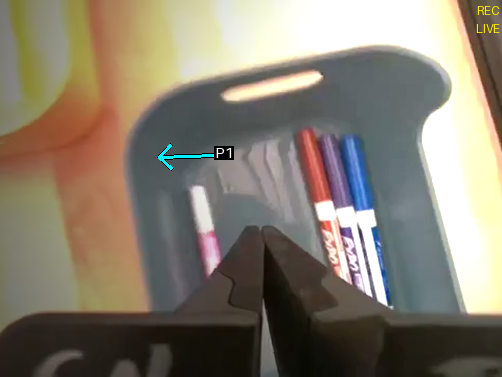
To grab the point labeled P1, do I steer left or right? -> left
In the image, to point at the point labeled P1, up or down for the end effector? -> up
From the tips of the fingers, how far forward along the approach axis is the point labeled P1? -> approx. 63 mm
